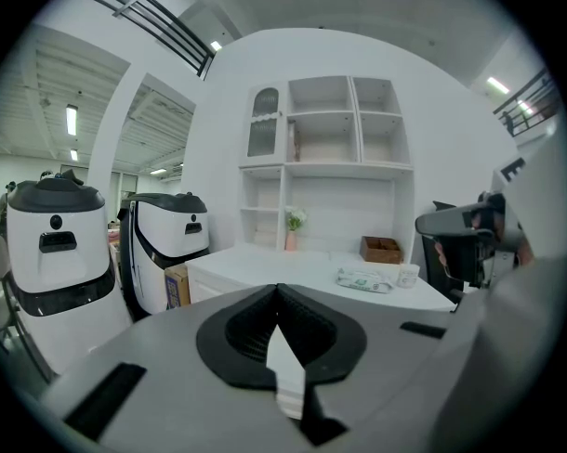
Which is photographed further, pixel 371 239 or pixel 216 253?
pixel 371 239

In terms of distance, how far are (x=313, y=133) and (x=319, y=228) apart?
669 mm

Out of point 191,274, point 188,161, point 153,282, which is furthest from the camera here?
point 188,161

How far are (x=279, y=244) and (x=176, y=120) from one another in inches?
110.34

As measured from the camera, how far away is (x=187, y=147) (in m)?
1.255

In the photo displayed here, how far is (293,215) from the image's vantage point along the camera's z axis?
30.95 inches

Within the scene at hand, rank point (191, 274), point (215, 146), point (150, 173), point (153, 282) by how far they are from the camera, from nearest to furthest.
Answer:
point (191, 274) < point (153, 282) < point (215, 146) < point (150, 173)

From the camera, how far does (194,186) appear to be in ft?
4.025

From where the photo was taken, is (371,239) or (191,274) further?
(371,239)

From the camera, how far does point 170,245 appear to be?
700 millimetres

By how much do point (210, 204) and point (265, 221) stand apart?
22.53 inches

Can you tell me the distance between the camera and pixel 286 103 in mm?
675

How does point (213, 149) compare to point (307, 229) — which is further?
point (213, 149)

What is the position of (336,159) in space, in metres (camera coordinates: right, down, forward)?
(0.356, -0.449, 0.852)

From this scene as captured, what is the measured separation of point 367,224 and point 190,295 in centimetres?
106.2

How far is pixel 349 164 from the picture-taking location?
0.626 m

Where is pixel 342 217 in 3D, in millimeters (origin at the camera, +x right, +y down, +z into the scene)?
(385, -56, 877)

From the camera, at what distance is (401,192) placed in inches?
26.54

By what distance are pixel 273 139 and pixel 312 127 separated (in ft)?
0.982

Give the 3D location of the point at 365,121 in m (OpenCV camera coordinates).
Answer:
(0.490, -0.610, 0.632)

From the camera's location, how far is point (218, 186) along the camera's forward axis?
112.4 cm

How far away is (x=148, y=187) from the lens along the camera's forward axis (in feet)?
12.505

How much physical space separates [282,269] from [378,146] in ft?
3.241
